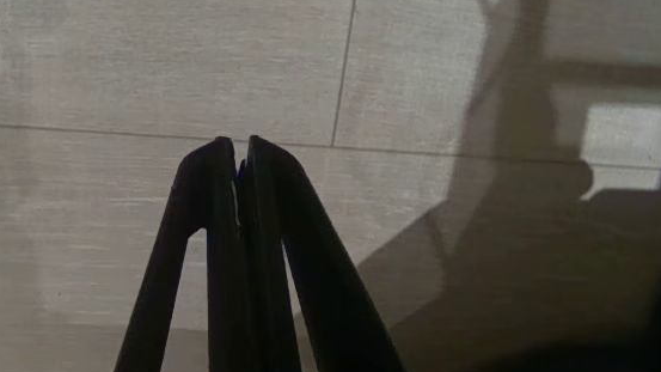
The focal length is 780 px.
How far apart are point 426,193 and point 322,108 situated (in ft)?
0.273

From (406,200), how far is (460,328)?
10.0 centimetres

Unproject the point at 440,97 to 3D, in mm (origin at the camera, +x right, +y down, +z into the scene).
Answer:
(59, -50, 460)

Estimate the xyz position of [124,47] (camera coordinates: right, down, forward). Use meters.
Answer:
(-0.112, -0.077, 0.417)

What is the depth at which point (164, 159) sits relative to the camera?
0.446 m

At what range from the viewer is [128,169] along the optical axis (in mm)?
445

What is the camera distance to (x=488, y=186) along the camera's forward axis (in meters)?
0.487

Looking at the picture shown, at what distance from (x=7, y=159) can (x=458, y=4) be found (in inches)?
10.44

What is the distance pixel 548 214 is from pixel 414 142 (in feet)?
0.316

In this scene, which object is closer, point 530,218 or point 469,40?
point 469,40

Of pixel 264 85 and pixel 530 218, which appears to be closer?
pixel 264 85

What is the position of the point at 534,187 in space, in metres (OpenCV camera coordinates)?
(0.117, 0.001, 0.492)

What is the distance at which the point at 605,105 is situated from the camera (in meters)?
0.479

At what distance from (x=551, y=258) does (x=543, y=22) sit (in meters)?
0.148

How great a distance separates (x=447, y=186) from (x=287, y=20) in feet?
0.454

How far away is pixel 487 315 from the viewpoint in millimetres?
524

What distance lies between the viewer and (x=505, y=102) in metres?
0.468

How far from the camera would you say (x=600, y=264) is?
0.521m

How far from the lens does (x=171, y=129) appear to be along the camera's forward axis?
1.444 feet

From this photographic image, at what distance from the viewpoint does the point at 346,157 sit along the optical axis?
466mm
